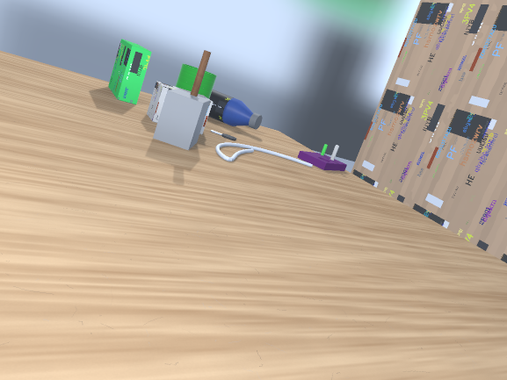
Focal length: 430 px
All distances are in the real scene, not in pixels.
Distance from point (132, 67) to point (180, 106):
0.219 meters
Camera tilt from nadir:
75°
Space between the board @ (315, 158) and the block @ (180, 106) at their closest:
0.235 meters
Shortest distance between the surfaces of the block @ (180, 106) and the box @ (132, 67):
0.154 meters
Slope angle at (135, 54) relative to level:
89°
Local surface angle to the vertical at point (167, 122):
0°
